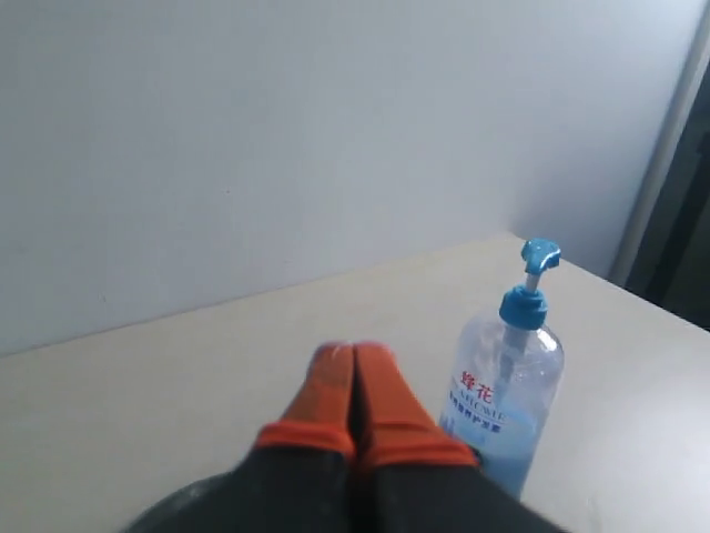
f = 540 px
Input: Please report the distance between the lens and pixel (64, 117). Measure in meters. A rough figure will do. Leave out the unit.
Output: 0.55
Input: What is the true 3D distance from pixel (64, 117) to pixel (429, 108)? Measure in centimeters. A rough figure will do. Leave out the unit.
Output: 51
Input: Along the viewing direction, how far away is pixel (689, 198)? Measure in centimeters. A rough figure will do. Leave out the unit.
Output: 159
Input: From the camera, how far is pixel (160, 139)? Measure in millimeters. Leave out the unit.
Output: 612
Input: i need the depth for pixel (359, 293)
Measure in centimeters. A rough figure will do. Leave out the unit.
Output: 83
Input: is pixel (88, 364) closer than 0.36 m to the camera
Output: no
